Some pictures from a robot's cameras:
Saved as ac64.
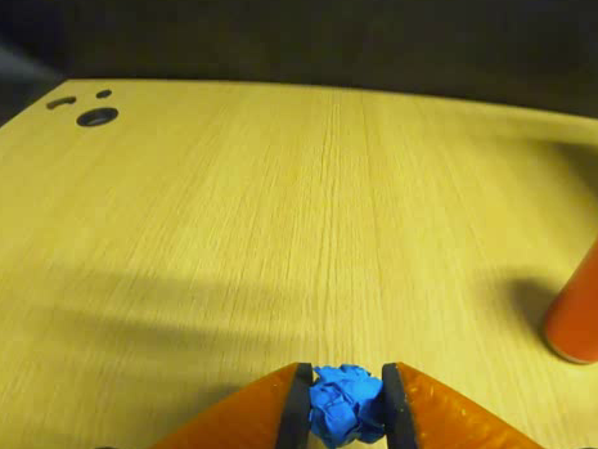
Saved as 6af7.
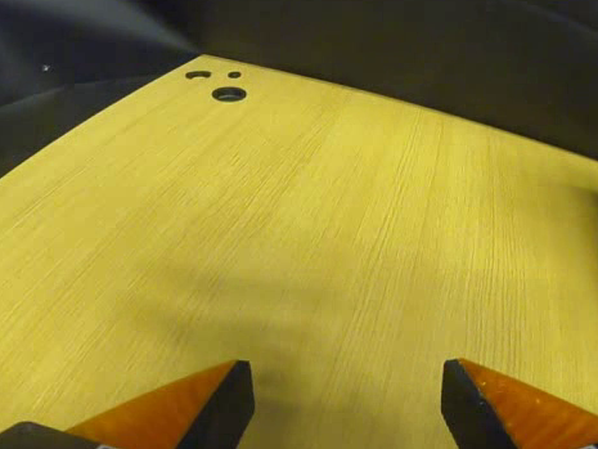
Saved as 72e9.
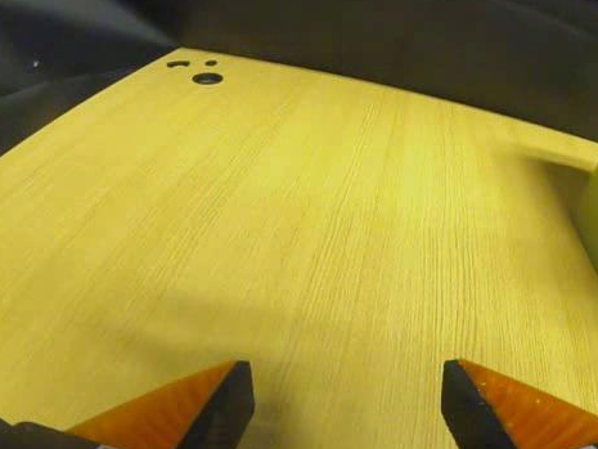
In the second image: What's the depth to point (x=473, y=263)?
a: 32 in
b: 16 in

b

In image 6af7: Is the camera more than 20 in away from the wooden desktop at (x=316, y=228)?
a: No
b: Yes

a

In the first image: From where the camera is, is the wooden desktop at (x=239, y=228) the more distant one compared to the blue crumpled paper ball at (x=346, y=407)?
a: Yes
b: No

a

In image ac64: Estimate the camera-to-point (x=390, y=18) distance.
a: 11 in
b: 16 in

b

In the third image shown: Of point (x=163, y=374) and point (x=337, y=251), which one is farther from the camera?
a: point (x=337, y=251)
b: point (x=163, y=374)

a

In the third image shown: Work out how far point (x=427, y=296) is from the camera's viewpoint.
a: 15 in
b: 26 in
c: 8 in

a

